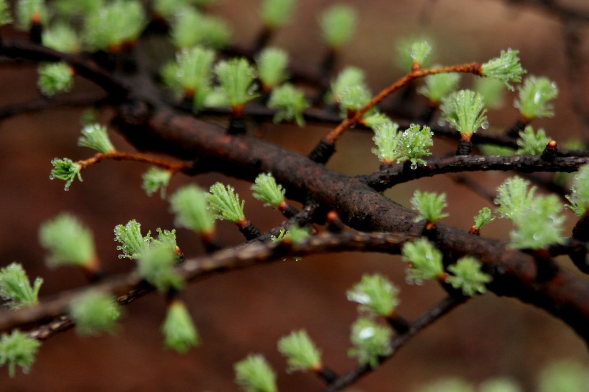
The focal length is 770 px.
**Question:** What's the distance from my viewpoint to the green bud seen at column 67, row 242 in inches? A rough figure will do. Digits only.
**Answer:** 6

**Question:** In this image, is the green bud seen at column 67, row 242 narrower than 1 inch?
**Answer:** yes

